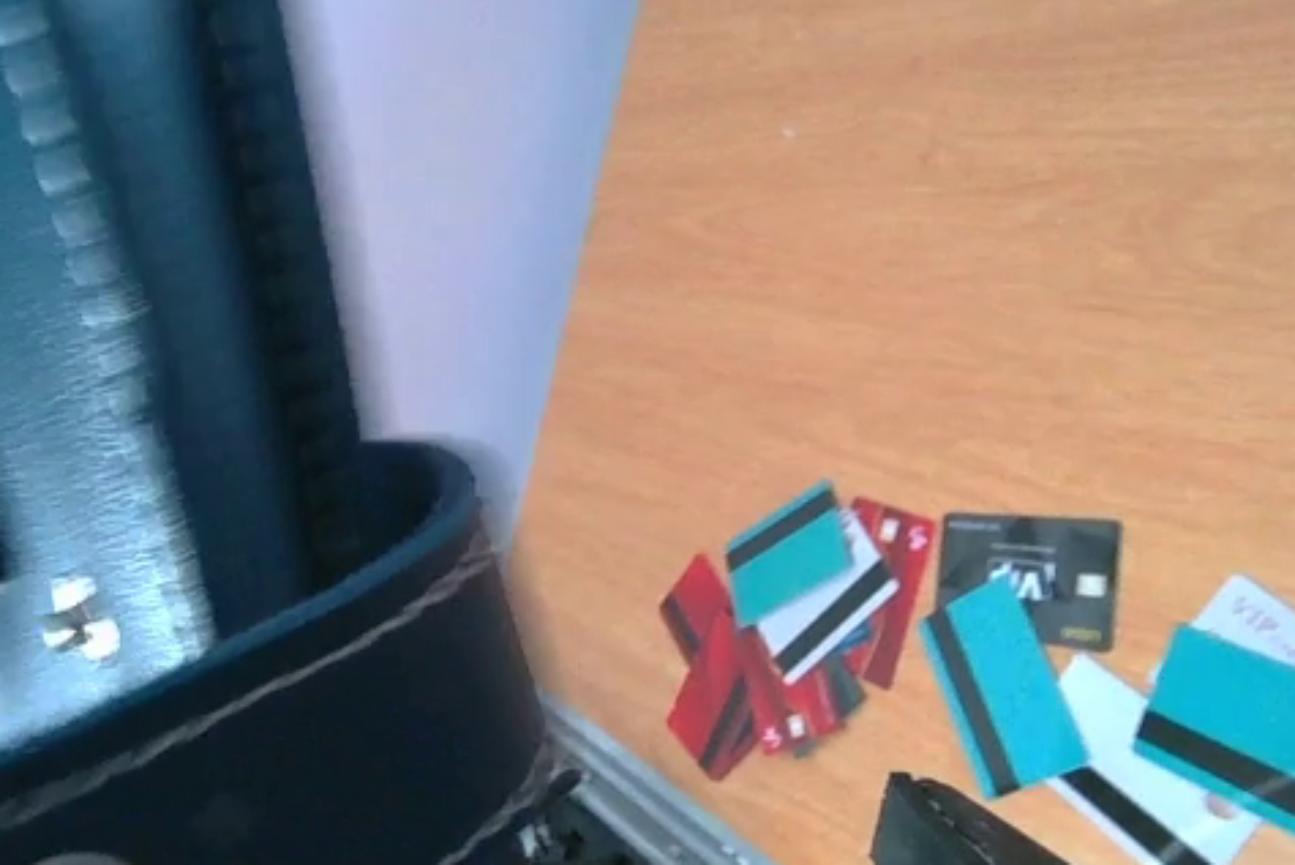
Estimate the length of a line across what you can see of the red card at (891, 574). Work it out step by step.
Physical span ≈ 8.6 cm
Edges: (889, 686), (893, 509)
Span in the image = √((893 − 889)² + (686 − 509)²) = 177 px
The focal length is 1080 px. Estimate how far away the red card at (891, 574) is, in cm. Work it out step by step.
Distance = focal length × physical span ÷ span in the image = 1080 × 8.6 ÷ 177 = 52.5 cm
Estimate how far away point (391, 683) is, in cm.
7.4
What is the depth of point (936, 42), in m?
0.548
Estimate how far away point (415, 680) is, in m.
0.075
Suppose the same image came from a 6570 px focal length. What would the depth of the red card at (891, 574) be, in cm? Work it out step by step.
Distance = focal length × physical span ÷ span in the image = 6570 × 8.6 ÷ 177 = 319.2 cm
